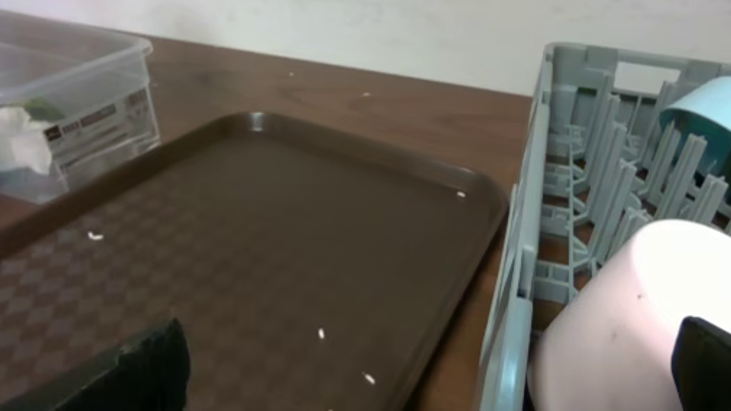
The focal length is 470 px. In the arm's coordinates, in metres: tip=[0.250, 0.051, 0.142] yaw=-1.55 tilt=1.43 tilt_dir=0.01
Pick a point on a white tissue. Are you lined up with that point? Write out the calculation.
White tissue: at (13, 148)
Going straight down, the gripper lands: below the picture
Error right in the picture ~ -0.297 m
Error up in the picture ~ 0.231 m
Picture right, in the arm's axes = (cos(yaw), sin(yaw)) = (cos(-1.55), sin(-1.55)) = (0.021, -1.000)
Picture up, in the arm's axes = (-sin(yaw), cos(yaw)) = (1.000, 0.021)
Move = error right * picture right + error up * picture up = -0.297 * (0.021, -1.000) + 0.231 * (1.000, 0.021) = (0.225, 0.302) m
Target = tip + move = (0.250, 0.051) + (0.225, 0.302) = (0.475, 0.353) m
Distance to move = sqrt(0.225**2 + 0.302**2) = 0.377 m
Lined up (within 0.02 m)? 0.377 >= 0.02, so no
